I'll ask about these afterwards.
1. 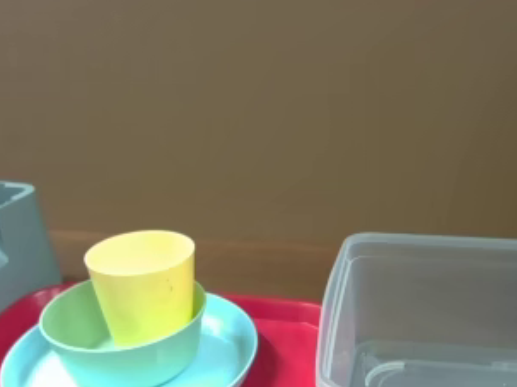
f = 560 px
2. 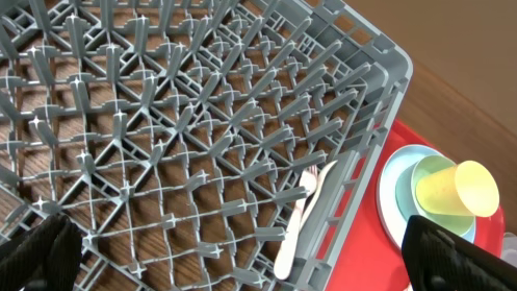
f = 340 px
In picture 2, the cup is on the right.
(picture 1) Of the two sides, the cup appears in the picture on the left.
